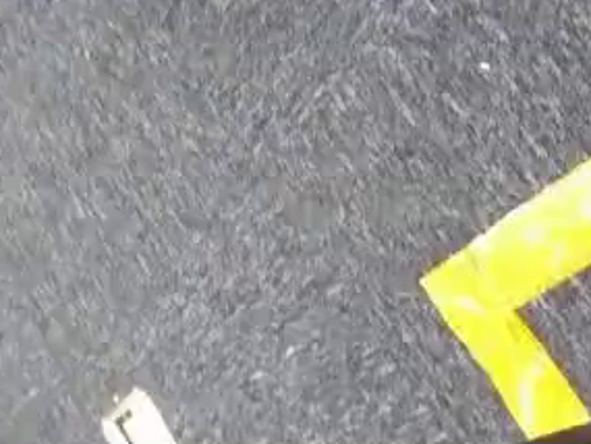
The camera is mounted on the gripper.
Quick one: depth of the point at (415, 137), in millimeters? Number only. 722
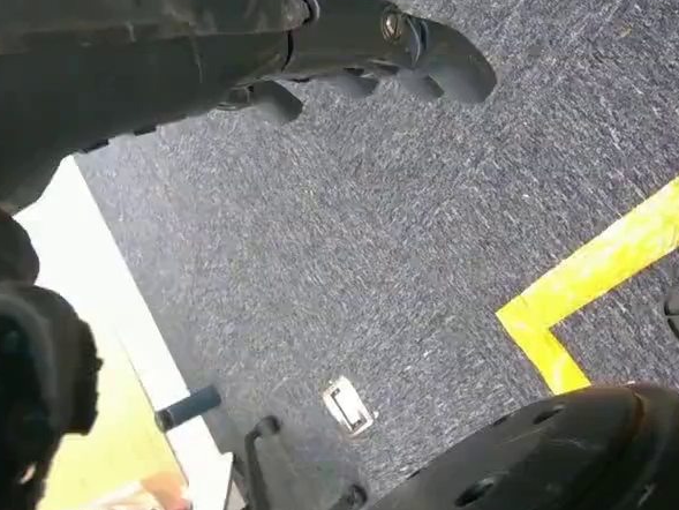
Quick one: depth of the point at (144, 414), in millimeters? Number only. 1706
